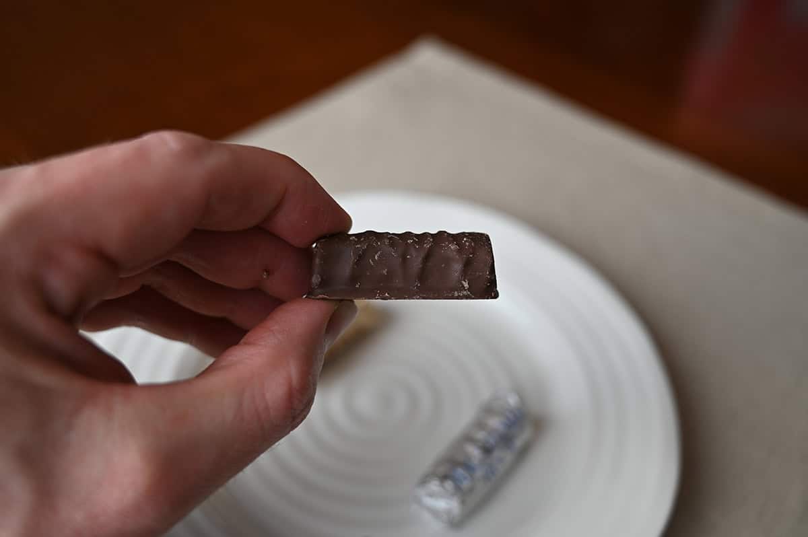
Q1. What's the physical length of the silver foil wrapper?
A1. roughly 4.4 cm

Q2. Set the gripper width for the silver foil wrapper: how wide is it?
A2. roughly 1.8 cm

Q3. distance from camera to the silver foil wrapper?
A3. roughly 33.6 cm

